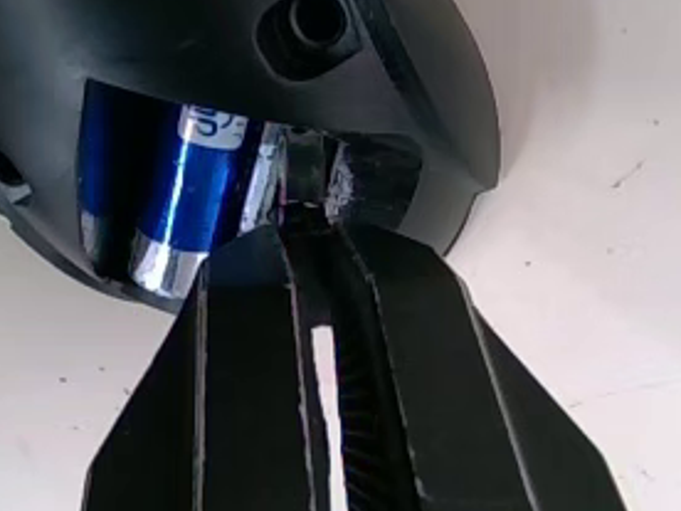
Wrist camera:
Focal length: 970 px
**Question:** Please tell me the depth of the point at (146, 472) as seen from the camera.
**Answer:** around 0.066 meters

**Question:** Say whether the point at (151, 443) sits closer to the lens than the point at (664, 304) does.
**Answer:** yes

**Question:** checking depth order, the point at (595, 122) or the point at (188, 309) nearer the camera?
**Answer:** the point at (188, 309)

